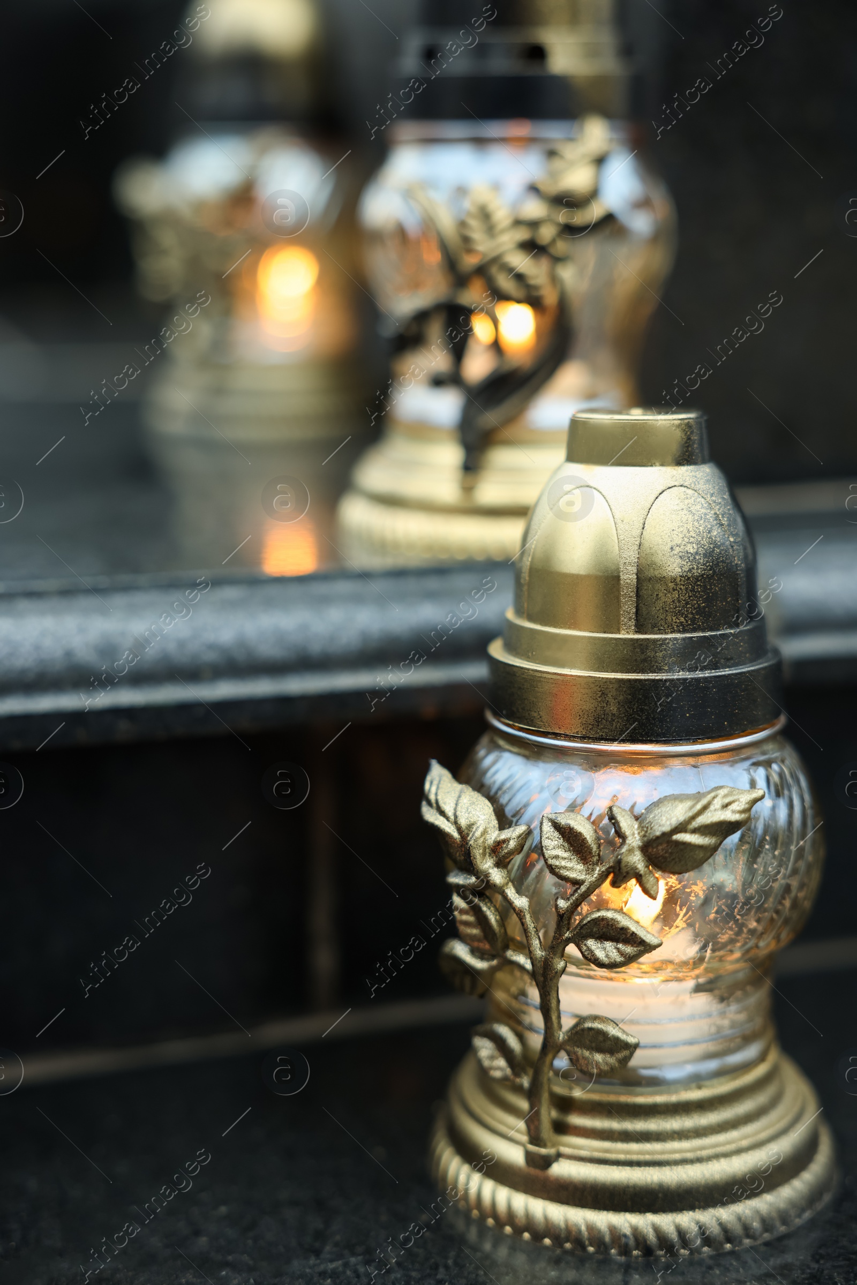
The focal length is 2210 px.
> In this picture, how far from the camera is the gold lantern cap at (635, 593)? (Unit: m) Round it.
It's about 0.53 m away.
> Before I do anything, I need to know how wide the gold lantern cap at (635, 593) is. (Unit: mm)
About 81 mm across.
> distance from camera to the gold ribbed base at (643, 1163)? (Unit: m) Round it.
About 0.55 m.
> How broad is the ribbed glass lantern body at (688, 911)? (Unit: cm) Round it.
My estimate is 9 cm.
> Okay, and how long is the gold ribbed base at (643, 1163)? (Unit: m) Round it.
I'd say 0.10 m.
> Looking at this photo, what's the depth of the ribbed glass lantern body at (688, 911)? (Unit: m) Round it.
The depth is 0.54 m.
